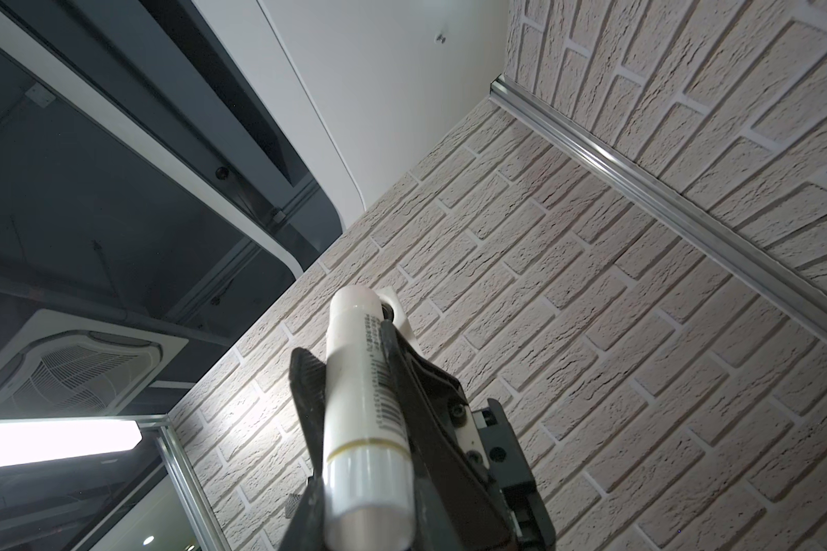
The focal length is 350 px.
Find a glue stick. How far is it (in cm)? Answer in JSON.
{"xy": [365, 440], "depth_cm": 8.7}
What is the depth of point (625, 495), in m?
0.55
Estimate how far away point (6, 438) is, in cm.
49.9
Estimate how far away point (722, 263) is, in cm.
58.9
